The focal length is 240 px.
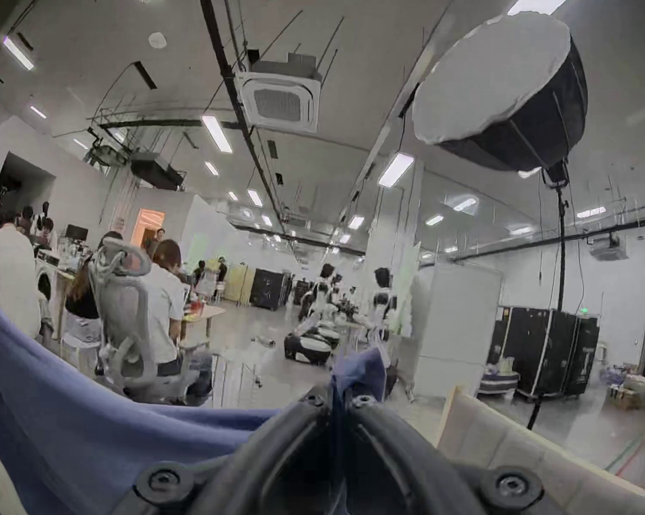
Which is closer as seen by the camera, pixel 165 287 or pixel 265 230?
pixel 165 287

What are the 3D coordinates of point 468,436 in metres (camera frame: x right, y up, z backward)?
(0.498, -0.615, -0.577)

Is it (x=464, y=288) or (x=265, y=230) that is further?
(x=265, y=230)

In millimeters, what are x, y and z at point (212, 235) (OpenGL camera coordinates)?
(-3452, 717, -7165)

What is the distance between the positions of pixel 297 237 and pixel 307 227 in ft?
1.61

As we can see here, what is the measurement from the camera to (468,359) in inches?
97.44

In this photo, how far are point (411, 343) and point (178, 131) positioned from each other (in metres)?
8.12

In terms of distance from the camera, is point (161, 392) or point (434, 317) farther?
point (434, 317)

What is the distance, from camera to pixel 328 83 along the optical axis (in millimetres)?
4015

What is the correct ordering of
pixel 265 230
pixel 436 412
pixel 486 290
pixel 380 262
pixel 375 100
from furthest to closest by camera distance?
pixel 265 230, pixel 380 262, pixel 375 100, pixel 486 290, pixel 436 412

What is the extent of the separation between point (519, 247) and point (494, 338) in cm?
402.4

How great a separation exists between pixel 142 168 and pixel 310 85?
5.48 m

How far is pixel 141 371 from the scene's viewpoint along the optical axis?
0.91m

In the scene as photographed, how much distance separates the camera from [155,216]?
232.14 inches

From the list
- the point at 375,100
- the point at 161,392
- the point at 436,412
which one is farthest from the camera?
the point at 375,100

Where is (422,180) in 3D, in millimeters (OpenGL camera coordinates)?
(2799, 2240, -6359)

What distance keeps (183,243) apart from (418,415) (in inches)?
255.50

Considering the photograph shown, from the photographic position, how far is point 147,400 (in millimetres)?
895

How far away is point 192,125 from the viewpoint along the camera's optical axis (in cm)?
392.4

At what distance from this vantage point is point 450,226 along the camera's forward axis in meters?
6.93

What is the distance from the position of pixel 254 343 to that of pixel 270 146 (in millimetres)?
5561

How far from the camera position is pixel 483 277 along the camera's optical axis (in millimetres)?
2598

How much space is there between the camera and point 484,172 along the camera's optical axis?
204.50 inches
